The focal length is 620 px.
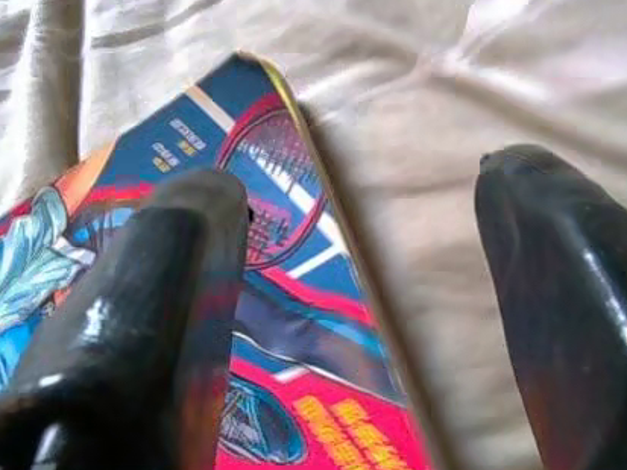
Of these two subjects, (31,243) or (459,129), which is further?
(31,243)

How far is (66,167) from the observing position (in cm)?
24.3

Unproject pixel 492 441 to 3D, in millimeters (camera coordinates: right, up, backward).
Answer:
(45, -52, -148)

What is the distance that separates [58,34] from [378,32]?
152mm

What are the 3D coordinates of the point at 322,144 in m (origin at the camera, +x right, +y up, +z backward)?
(0.003, 0.030, -0.199)

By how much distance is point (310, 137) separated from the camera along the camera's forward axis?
0.195 m

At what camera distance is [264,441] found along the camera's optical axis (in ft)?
0.529

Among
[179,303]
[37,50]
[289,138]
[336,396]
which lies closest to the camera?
[179,303]

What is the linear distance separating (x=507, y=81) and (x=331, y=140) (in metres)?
0.058

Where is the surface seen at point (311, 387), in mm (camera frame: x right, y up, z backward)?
(-1, -41, -162)

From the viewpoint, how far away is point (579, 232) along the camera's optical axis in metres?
0.066

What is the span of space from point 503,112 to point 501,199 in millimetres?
100

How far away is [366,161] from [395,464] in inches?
3.56

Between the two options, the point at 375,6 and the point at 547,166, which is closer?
the point at 547,166

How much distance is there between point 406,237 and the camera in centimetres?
17.4

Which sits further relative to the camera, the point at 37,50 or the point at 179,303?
the point at 37,50

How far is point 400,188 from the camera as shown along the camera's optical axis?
0.594ft

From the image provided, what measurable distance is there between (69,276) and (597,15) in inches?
7.47

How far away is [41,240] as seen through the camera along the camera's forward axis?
0.730ft

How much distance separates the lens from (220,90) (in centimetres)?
21.0

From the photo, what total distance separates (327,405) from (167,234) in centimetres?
10.1

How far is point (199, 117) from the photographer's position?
20.9 cm

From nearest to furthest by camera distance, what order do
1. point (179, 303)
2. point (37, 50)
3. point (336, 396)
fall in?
point (179, 303)
point (336, 396)
point (37, 50)
